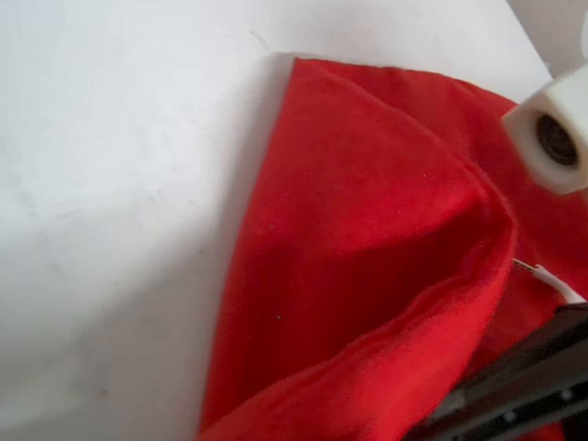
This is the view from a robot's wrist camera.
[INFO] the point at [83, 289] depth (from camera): 10.8 centimetres
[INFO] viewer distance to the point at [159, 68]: 14.9 centimetres
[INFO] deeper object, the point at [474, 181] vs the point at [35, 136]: the point at [474, 181]
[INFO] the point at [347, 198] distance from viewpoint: 14.0 centimetres
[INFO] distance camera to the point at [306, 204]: 14.1 centimetres
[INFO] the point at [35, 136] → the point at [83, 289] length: 3.8 centimetres
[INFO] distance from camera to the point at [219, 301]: 13.1 centimetres
